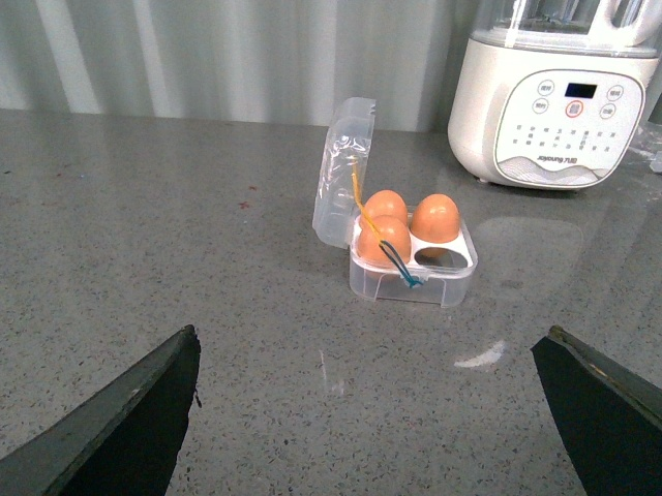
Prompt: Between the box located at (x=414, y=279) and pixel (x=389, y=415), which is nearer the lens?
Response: Pixel (x=389, y=415).

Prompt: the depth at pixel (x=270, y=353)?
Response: 27.7 centimeters.

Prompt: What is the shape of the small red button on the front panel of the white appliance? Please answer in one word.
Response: Round

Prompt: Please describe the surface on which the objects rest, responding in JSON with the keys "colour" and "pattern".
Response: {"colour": "dark grey", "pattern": "speckled"}

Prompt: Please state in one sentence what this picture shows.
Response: The picture shows an open clear plastic carton holding three brown eggs on a speckled grey surface, with a white kitchen appliance behind it, a pale curtain in the background and two dark gripper fingers in the foreground.

